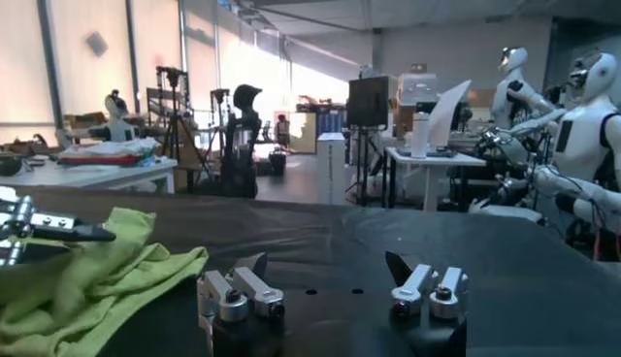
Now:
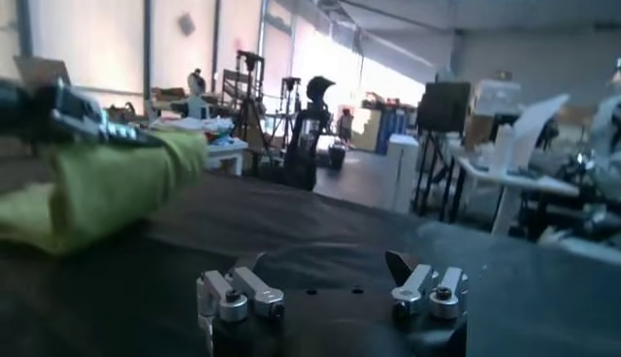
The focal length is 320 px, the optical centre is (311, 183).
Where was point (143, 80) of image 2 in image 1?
[52, 108]
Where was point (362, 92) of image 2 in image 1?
[295, 97]
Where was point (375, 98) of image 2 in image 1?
[308, 101]
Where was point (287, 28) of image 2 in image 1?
[210, 40]
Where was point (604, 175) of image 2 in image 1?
[508, 145]
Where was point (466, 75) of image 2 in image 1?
[388, 71]
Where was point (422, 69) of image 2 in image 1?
[348, 69]
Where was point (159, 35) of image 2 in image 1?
[66, 57]
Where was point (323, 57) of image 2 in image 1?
[252, 66]
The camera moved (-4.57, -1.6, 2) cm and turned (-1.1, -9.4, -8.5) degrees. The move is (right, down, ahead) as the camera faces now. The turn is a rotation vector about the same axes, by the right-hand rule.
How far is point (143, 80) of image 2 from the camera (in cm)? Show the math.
In image 1: (52, 108)
Lens distortion: small
With the camera's turn undone = (52, 108) rotated by (1.1, 9.4, 8.5) degrees = (140, 79)
Parallax in x = 140 − 143 = -3 px, too small to triangulate
Depth by eye ≈ 404.9 cm
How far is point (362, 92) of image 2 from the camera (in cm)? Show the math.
In image 1: (295, 97)
Lens distortion: small
With the camera's turn undone = (295, 97) rotated by (1.1, 9.4, 8.5) degrees = (361, 92)
Parallax in x = 361 − 362 = -1 px, too small to triangulate
Depth by eye ≈ 661.8 cm
